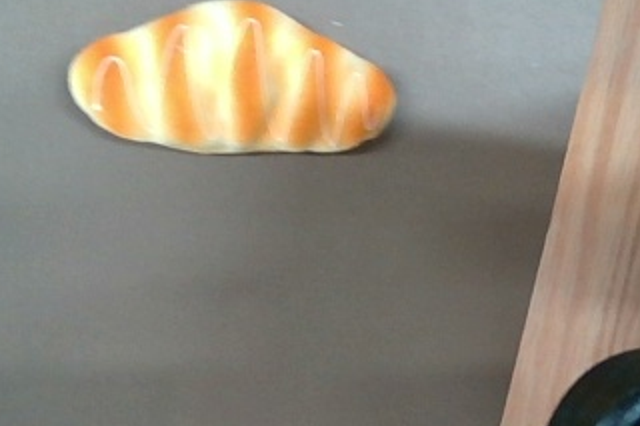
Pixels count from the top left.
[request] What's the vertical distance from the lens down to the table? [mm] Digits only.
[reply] 362
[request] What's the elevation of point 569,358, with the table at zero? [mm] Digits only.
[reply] 190
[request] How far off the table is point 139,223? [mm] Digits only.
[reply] 0
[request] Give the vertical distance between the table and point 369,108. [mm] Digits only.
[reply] 27
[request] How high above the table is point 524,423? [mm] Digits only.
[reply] 182
